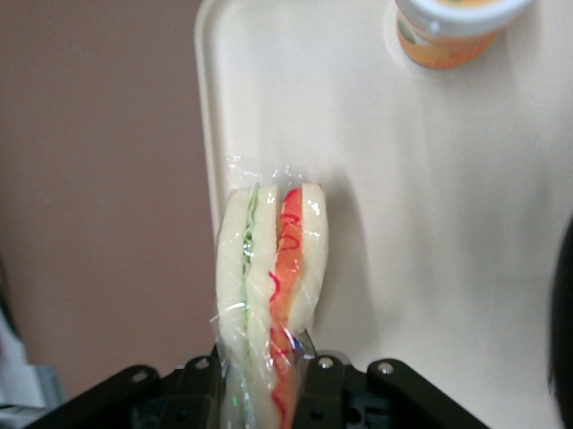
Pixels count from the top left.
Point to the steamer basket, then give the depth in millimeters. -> This photo doesn't show any steamer basket.
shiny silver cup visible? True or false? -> False.
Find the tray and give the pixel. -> [430, 232]
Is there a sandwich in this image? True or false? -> True.
